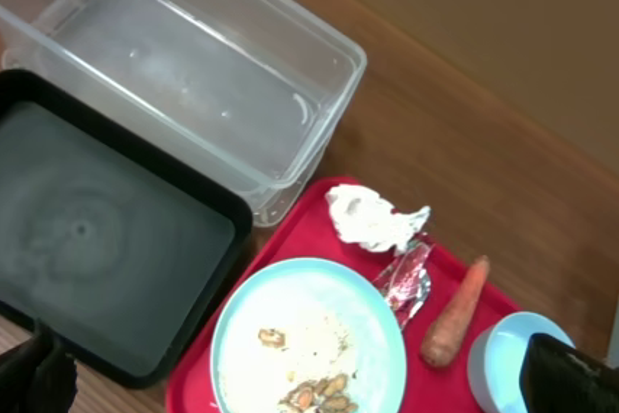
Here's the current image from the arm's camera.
Q1. Would the gripper be moving toward the orange carrot if it shifted to the right?
a: No
b: Yes
A1. b

Q2. Which way do you shift the gripper sideways to narrow the gap between it and the plate at <315, 284>?
a: right
b: left
A2. a

Q3. For the black tray at <34, 206> to end up at the red serving tray at <439, 406>, does it shift right or left?
a: left
b: right
A3. b

Q4. Tell me if the white tissue is on the right or left side of the gripper as shown in the photo.
a: left
b: right
A4. b

Q5. Would the fingertips overshoot the red serving tray at <439, 406> if the gripper advanced 20 inches?
a: Yes
b: No
A5. a

Q6. Considering only the image's vertical axis, to reach the red serving tray at <439, 406>, which way does the black tray at <34, 206> need to move?
a: down
b: up
A6. a

